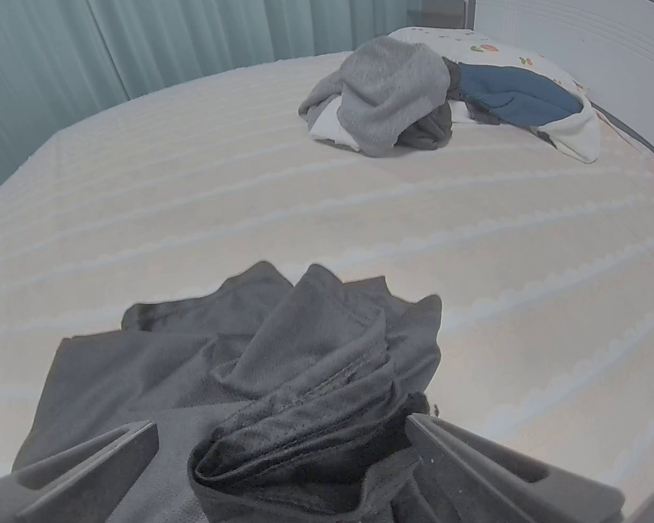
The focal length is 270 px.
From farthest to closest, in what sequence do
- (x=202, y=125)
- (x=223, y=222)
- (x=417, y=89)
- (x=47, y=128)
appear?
(x=47, y=128), (x=202, y=125), (x=417, y=89), (x=223, y=222)

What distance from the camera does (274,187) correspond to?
30.6cm

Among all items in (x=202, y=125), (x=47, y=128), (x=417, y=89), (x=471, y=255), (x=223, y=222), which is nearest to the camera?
(x=471, y=255)

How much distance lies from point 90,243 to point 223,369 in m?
0.28

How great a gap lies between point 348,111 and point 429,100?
0.10 meters

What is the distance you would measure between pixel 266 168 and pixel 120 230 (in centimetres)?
19.9

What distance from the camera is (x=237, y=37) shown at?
107.4 cm

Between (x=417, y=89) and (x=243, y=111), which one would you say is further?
(x=243, y=111)

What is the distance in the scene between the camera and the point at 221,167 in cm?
35.1

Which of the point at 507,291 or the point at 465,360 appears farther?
the point at 507,291

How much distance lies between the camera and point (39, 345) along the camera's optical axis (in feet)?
0.54

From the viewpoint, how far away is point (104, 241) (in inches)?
10.23

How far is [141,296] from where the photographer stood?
20.7 centimetres

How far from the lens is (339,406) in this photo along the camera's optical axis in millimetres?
116

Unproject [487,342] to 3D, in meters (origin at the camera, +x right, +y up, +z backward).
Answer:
(0.116, -0.054, -0.180)

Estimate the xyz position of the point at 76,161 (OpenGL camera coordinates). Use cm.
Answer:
(-59.9, 26.9, -48.1)

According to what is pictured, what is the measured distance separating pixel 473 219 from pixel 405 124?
13.7 centimetres

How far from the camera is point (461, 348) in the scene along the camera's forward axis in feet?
0.58

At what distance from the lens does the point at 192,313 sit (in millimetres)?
180

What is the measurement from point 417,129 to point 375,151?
75 mm

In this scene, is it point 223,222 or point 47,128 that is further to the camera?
point 47,128

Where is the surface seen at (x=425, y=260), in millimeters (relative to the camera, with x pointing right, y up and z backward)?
(83, 2, -230)

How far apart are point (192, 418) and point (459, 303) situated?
196 mm
